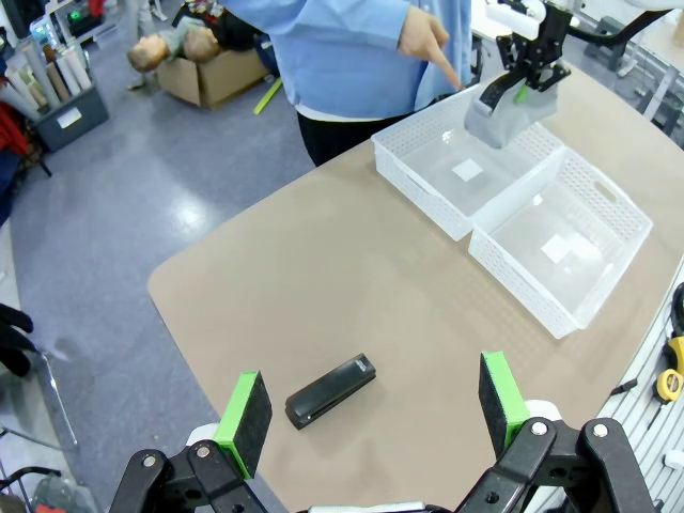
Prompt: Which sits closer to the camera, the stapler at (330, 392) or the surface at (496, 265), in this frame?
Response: stapler at (330, 392)

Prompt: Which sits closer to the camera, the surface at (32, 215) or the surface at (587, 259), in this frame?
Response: surface at (587, 259)

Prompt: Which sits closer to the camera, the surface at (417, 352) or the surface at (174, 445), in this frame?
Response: surface at (417, 352)

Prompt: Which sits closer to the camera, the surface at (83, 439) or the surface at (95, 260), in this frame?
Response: surface at (83, 439)

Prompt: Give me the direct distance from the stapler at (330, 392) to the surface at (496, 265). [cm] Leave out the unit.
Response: 29.0

